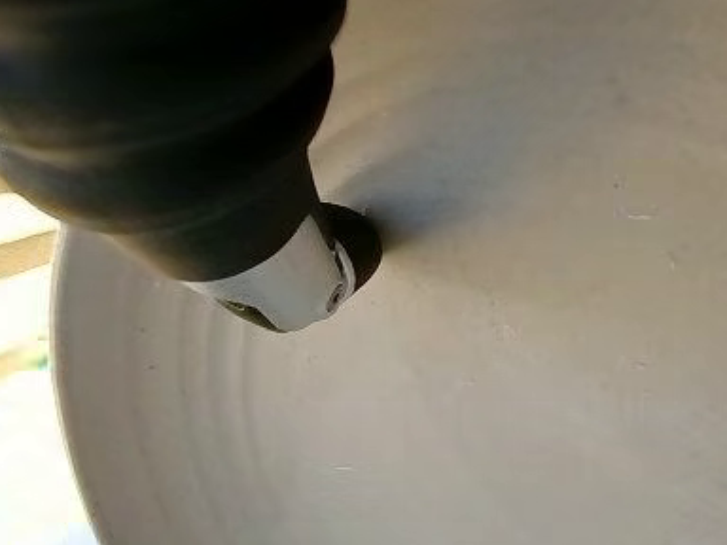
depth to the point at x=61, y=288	13.7cm.
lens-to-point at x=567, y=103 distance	10.0cm.
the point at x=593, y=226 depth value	10.6cm.
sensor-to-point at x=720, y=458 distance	11.1cm.
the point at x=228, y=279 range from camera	8.4cm.
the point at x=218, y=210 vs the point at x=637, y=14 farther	The point at x=637, y=14.
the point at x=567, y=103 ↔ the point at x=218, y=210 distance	6.5cm.
